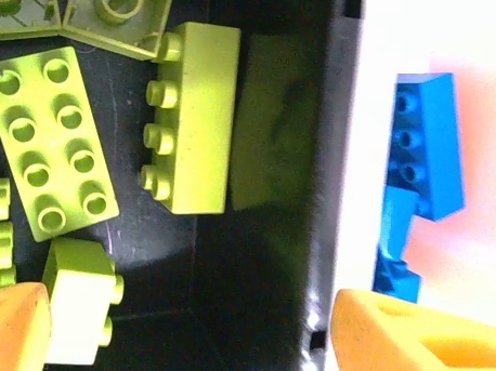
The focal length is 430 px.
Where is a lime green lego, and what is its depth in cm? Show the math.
Pixel: (49, 142)
Edges: (25, 56), (74, 229)
Size in the image = √((74 − 25)² + (229 − 56)²) = 180 px
Actual size ≈ 6.2 cm
Distance = focal length × actual size ÷ size in the image = 430 × 6.2 ÷ 180 = 14.8 cm
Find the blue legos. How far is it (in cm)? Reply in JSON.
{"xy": [425, 148], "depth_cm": 18.1}
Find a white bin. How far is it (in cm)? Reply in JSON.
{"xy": [456, 20], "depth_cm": 20.0}
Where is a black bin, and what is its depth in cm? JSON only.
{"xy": [330, 159], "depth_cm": 10.9}
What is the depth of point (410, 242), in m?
0.224
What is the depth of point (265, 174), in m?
0.131
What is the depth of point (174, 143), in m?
0.143
